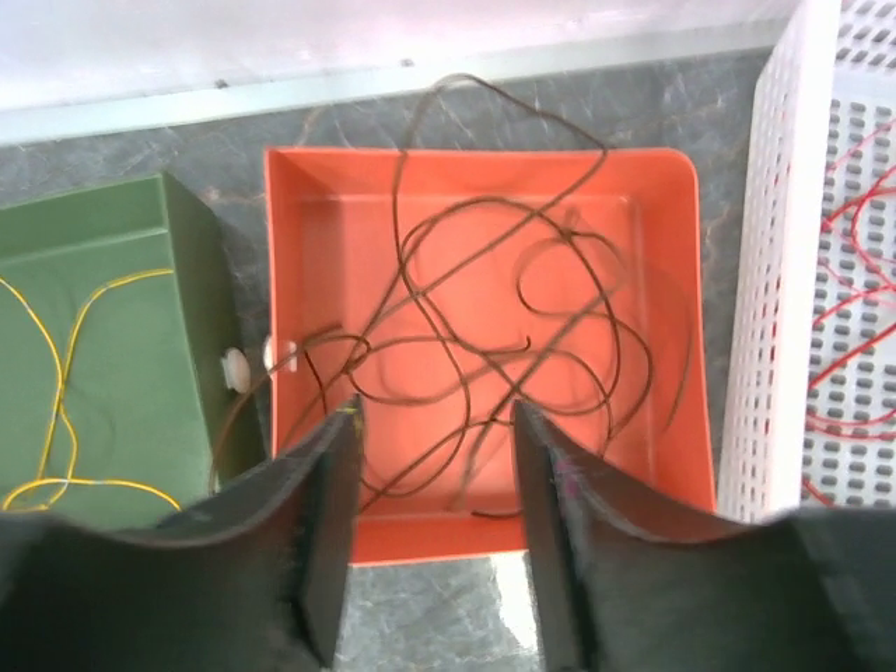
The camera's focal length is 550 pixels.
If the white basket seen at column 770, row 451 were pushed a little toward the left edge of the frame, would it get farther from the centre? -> No
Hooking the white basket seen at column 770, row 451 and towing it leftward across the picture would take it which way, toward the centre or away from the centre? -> Toward the centre
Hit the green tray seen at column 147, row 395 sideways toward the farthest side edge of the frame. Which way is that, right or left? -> Right
